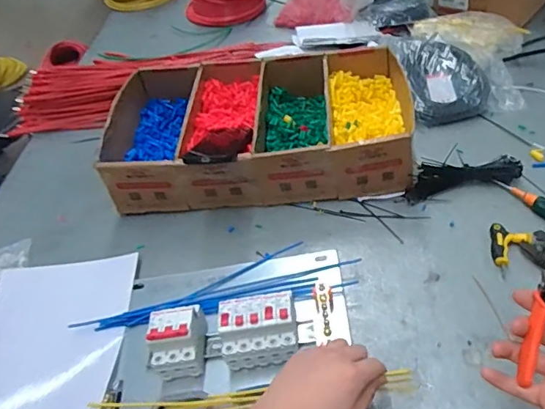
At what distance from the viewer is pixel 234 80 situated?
3.272 ft

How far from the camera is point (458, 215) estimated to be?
759 millimetres

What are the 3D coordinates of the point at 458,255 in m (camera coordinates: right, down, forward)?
(0.278, 0.075, 0.710)

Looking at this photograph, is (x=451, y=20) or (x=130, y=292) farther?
(x=451, y=20)

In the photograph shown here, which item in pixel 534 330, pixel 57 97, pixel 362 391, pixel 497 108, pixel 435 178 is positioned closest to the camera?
pixel 534 330

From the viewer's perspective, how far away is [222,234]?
2.654 ft

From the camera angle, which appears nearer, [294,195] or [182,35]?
[294,195]

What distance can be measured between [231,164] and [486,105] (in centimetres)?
54.0

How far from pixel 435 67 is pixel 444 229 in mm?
391

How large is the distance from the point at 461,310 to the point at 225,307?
1.027 ft

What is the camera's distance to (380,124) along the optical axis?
33.45 inches

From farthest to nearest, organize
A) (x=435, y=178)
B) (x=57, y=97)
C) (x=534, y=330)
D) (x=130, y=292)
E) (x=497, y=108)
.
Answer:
(x=57, y=97), (x=497, y=108), (x=435, y=178), (x=130, y=292), (x=534, y=330)

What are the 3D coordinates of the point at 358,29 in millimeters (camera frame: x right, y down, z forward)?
(220, -442, 1208)

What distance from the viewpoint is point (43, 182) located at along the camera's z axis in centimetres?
94.0

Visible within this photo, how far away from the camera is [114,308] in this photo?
70.8 centimetres

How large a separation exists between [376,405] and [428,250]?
253 millimetres

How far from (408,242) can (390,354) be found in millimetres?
189

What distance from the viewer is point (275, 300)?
1.970 ft

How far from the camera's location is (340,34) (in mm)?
1181

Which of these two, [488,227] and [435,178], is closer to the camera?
[488,227]

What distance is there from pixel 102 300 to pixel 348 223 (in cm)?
38.1

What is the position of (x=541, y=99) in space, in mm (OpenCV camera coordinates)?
(547, -214, 941)

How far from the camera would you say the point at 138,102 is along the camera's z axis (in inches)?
38.96
